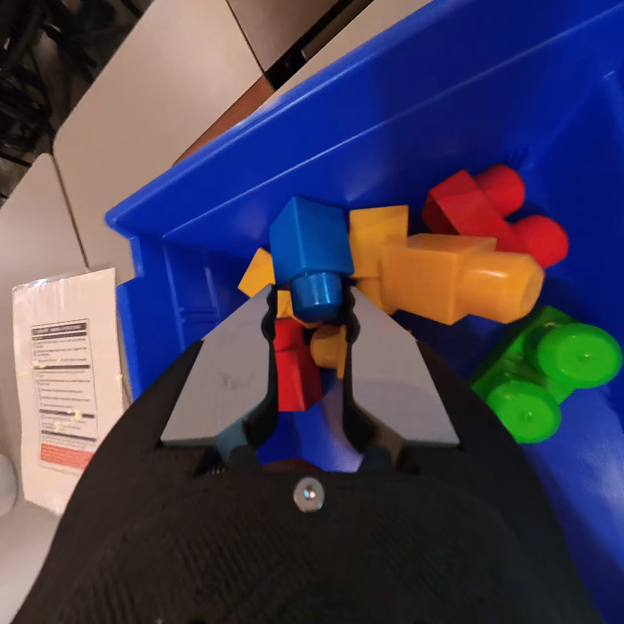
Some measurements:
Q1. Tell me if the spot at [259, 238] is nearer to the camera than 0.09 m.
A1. Nope.

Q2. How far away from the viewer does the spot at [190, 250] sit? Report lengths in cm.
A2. 15.6 cm, roughly.

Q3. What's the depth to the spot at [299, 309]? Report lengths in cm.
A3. The depth is 12.5 cm.

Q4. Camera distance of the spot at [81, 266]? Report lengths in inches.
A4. Maybe 11.9 in.

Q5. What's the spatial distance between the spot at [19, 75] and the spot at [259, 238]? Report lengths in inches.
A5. It comes to 108.5 in.

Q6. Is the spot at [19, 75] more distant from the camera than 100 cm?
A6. Yep.

